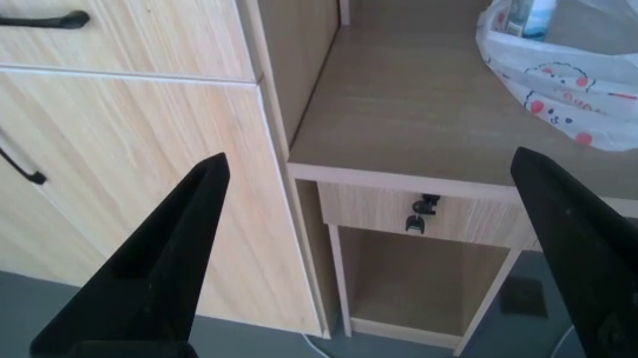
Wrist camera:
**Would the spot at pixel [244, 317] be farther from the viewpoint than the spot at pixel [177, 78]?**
Yes.

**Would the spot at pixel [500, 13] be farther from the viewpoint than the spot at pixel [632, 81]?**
Yes.

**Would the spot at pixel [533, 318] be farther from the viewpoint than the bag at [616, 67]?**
Yes.

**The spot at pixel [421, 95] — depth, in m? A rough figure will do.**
0.53 m.

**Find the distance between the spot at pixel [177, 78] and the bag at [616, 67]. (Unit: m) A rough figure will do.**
0.46 m.

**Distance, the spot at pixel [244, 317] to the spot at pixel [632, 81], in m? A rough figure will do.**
0.88 m.

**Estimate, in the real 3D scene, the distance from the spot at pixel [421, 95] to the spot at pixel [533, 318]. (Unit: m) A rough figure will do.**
0.78 m.

